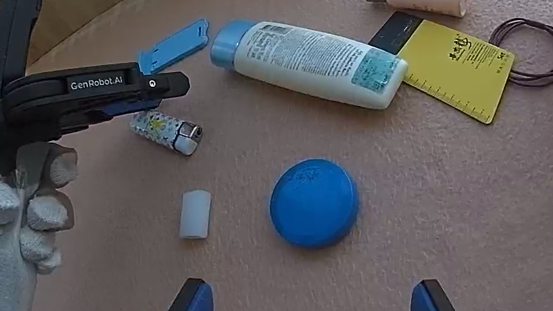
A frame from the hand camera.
If you tore the picture into two strips with a vertical tear separating the light blue cap @ (229,44) from the yellow card @ (463,71), which strip would the light blue cap @ (229,44) be on, the right or left strip?
Left.

Seen by the camera, which item is not farther left, the light blue cap @ (229,44) or the blue round lid @ (314,202)?
The blue round lid.

Should a centred tool travel away from or towards the left side of the frame to grab the lighter @ (166,129)?
Towards.

False or true: from the camera, it is false that the yellow card @ (463,71) is left of the blue round lid @ (314,202)?
True.

If this photo were turned upside down, which would then appear higher in it: the blue round lid @ (314,202) or the yellow card @ (463,71)?
The blue round lid.

